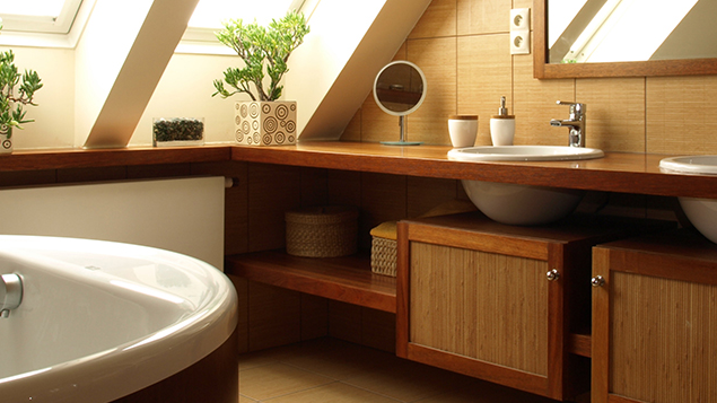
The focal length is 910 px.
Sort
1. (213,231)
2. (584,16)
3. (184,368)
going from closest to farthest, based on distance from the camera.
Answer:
1. (184,368)
2. (584,16)
3. (213,231)

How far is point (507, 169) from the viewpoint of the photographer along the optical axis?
2.30m

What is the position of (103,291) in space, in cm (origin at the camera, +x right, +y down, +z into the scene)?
(-51, 18, 184)

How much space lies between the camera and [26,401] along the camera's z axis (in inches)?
41.1

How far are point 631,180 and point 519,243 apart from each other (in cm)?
37

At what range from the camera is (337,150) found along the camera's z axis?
10.0 feet

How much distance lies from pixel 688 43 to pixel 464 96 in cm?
90

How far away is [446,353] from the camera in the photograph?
2.53 meters

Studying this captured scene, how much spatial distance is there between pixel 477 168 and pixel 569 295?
41 centimetres

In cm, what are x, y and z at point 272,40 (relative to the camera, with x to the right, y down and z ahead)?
(-31, -59, 332)

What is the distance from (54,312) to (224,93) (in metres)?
1.58

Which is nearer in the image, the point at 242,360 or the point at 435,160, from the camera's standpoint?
the point at 435,160

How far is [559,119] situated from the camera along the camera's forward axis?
2885mm

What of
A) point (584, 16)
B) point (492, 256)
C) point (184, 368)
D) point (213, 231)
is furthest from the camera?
point (213, 231)

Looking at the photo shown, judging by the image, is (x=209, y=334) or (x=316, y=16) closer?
(x=209, y=334)

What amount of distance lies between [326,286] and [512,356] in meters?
0.90

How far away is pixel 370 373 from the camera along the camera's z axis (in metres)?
3.31

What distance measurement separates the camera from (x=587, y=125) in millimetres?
2831

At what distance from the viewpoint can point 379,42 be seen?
337 cm

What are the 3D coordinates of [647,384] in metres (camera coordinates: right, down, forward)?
(0.66, 0.42, 2.05)

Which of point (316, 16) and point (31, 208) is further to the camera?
point (316, 16)

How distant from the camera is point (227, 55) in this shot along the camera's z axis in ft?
11.9

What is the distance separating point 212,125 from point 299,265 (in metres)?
0.71
